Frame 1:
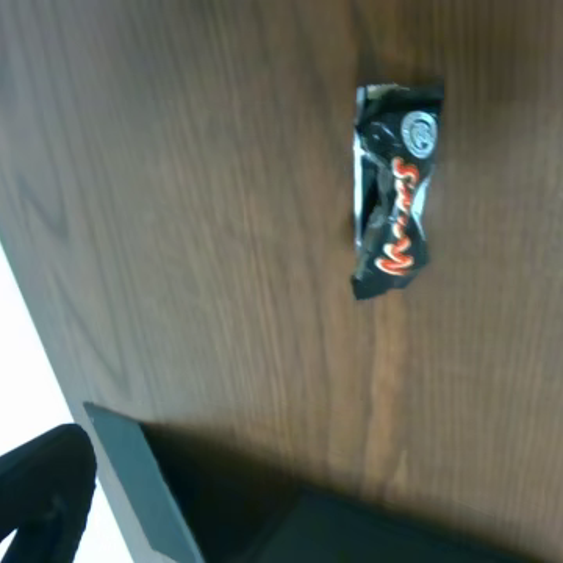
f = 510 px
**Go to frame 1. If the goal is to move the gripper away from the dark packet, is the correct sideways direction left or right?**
left

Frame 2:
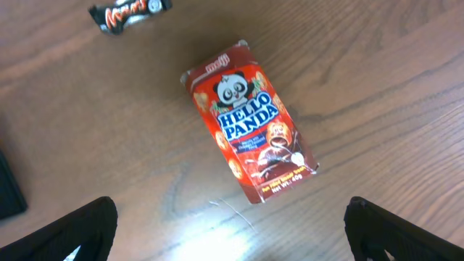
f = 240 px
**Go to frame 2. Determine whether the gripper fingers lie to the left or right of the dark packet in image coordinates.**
right

